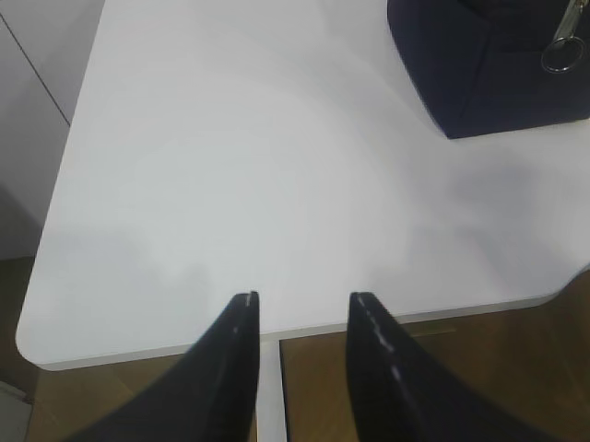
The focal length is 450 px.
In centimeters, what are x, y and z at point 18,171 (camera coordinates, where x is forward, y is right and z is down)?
(77.8, -46.9, -5.8)

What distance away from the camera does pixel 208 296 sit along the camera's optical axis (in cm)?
34.7

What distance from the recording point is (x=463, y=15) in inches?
14.05

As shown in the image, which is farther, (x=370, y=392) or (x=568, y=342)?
(x=568, y=342)

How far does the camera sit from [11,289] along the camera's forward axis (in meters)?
1.062

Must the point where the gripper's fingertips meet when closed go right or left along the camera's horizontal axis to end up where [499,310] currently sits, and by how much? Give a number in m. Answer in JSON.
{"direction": "right", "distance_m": 0.151}

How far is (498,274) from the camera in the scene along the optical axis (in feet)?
1.144

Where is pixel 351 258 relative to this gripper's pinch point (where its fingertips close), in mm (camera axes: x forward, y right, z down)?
(242, 43, 7)

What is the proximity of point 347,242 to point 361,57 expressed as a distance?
24.3 cm

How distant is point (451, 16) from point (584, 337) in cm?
80.6

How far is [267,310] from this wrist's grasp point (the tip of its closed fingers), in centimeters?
22.4

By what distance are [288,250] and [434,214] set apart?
0.420 ft

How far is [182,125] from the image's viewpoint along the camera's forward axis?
0.462 meters

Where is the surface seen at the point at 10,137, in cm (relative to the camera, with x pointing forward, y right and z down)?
(71.2, -44.2, -10.6)

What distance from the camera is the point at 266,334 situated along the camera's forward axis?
328mm

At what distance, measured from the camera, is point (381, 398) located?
83 millimetres

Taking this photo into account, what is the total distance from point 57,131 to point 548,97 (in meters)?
0.663

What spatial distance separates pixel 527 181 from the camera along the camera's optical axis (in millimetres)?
399

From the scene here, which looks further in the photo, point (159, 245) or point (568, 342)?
point (568, 342)

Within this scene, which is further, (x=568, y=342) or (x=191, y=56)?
(x=568, y=342)

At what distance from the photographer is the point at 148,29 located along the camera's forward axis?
568 millimetres

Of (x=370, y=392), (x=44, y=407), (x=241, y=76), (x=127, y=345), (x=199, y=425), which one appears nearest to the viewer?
(x=199, y=425)

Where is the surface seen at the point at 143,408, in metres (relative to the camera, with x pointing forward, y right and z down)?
(0.069, -0.023, 0.030)

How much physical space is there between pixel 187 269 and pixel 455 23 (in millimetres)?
293

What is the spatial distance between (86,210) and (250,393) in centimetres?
35.0

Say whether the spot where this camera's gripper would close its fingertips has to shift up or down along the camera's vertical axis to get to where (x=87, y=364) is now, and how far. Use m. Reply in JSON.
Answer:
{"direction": "down", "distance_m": 0.077}

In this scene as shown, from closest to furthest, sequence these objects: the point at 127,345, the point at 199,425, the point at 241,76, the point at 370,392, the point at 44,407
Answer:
1. the point at 199,425
2. the point at 370,392
3. the point at 127,345
4. the point at 241,76
5. the point at 44,407
